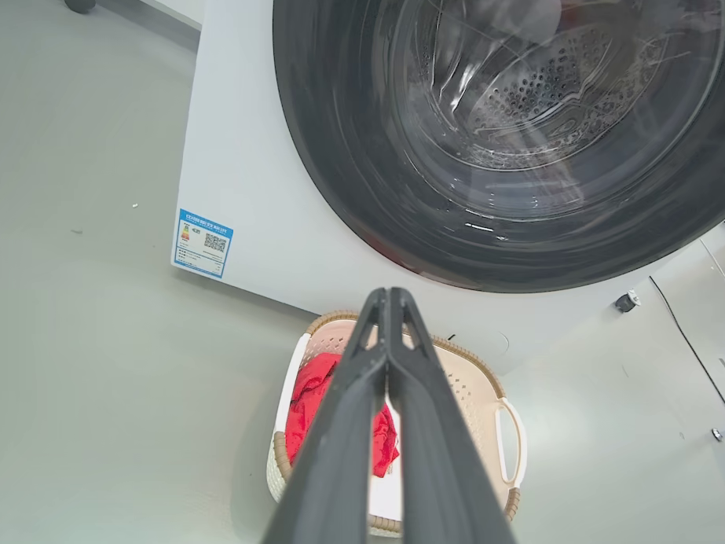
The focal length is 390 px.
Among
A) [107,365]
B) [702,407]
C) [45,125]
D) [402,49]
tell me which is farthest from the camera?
[702,407]

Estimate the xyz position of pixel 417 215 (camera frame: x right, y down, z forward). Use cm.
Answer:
(6.3, -6.5, 43.6)

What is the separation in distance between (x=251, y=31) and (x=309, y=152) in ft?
0.374

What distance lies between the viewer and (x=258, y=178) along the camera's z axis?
45.4 cm

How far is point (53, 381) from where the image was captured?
44.1cm

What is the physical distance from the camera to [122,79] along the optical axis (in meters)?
0.848

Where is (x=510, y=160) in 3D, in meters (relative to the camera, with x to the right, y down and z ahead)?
(0.172, -0.129, 0.440)

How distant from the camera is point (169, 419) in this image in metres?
0.469

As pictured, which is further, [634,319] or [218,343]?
[634,319]

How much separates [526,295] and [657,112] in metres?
0.266

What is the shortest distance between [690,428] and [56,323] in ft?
4.709

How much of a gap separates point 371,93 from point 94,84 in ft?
2.395

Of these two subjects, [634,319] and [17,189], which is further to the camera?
[634,319]

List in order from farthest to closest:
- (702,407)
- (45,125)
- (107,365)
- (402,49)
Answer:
(702,407)
(45,125)
(107,365)
(402,49)

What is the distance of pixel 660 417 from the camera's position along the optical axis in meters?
0.939

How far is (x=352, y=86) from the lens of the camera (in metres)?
0.361

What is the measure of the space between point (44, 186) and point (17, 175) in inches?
1.53

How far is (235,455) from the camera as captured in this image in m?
0.472

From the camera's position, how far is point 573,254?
0.443 meters

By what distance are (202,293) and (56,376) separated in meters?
0.208

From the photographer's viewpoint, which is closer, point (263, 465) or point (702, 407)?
point (263, 465)

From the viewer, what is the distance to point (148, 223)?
0.640m

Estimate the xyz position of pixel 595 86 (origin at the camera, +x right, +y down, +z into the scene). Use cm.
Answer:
(23.9, -19.1, 38.0)
